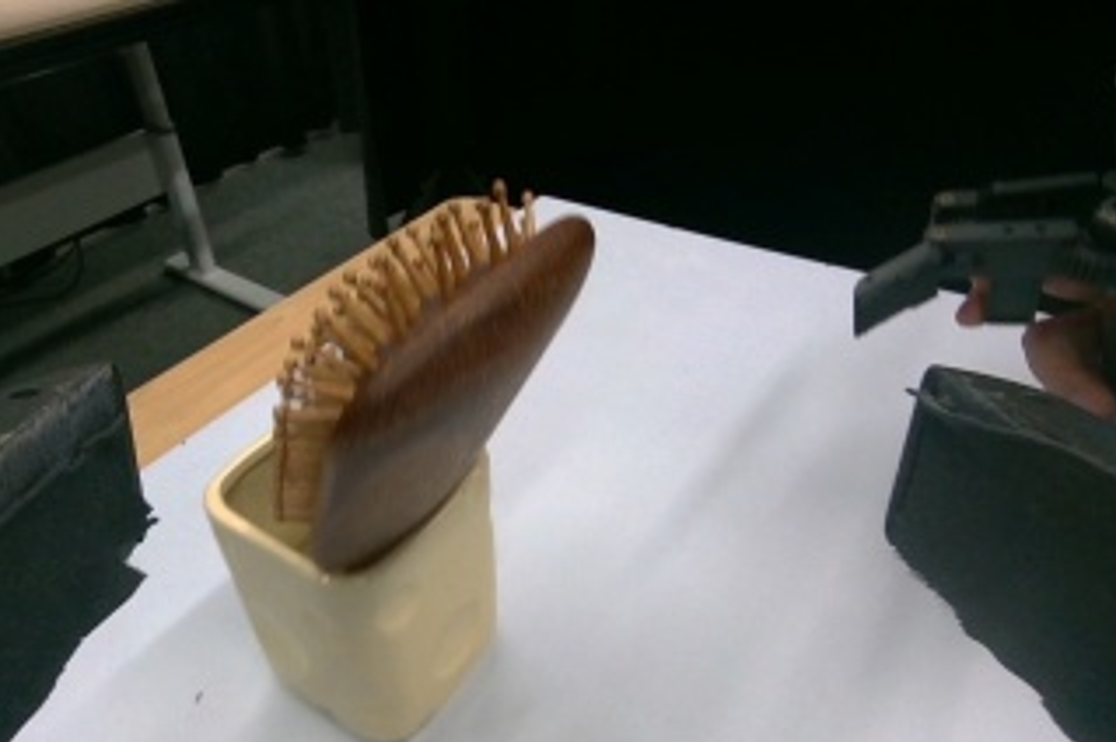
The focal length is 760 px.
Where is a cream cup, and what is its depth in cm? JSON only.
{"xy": [358, 607], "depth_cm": 24.1}
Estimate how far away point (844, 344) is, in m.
0.49
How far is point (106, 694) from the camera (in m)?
0.33
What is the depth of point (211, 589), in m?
0.37
